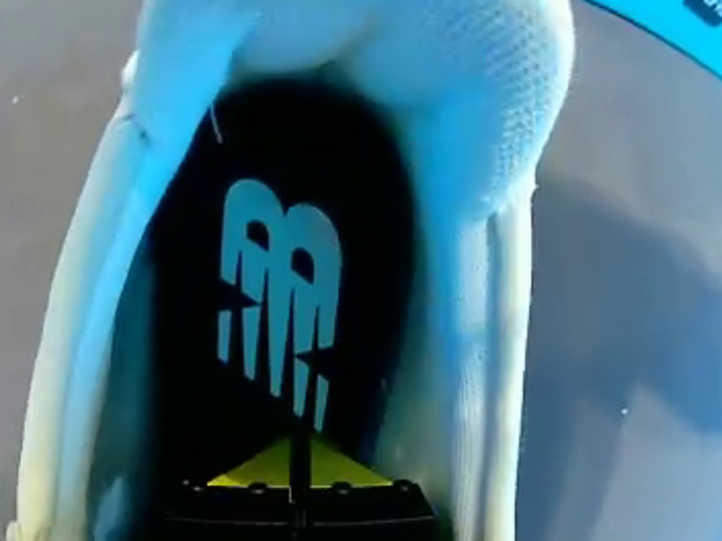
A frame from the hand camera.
> Give me the range from the camera to point column 540, row 210.
(a) 10.2 inches
(b) 6.8 inches
(b) 6.8 inches
> Please compute the straight-line distance between point column 46, row 257 and point column 261, row 369.
(a) 3.5 inches
(b) 15.4 inches
(c) 7.4 inches
(d) 1.7 inches
(a) 3.5 inches
> Determine whether point column 261, row 369 is positioned farther from the camera than point column 46, row 257.
(a) No
(b) Yes
(a) No
> Check the photo: how much farther is point column 565, row 472 than point column 13, row 396?
(a) 2.3 inches
(b) 4.9 inches
(a) 2.3 inches
> Tell me the distance from the viewpoint to point column 44, row 13.
(a) 4.8 inches
(b) 2.6 inches
(c) 8.9 inches
(d) 1.4 inches
(a) 4.8 inches
> Find the depth of point column 275, row 482.
(a) 1.7 inches
(b) 3.1 inches
(b) 3.1 inches
> Tell me the distance between point column 540, row 210 and point column 44, row 13.
(a) 9.1 inches
(b) 25.0 inches
(c) 15.1 inches
(a) 9.1 inches
